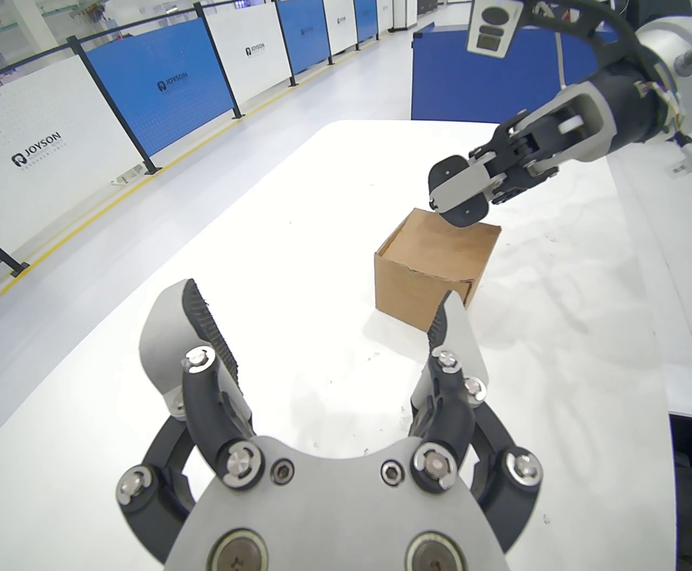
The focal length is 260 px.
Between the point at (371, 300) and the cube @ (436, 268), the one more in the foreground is the cube @ (436, 268).
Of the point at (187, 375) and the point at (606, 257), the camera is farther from the point at (606, 257).
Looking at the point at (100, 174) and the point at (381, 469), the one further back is the point at (100, 174).
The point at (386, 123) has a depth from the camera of 24.5in.
